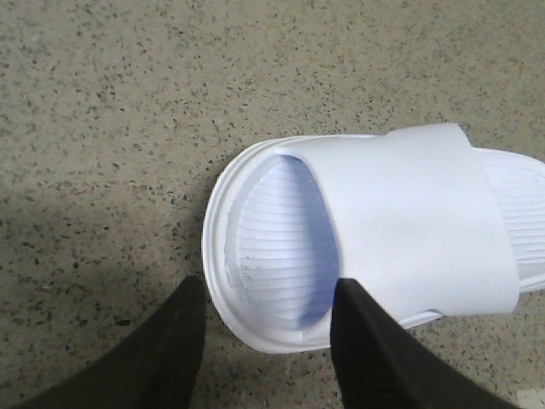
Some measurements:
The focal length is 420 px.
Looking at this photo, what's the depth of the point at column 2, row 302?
Roughly 152 millimetres

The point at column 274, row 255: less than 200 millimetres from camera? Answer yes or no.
Yes

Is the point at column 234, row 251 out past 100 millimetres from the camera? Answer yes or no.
Yes

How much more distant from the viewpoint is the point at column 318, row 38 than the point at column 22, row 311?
Roughly 113 millimetres

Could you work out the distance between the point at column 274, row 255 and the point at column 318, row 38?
Roughly 156 millimetres

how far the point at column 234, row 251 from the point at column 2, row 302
Roughly 85 millimetres

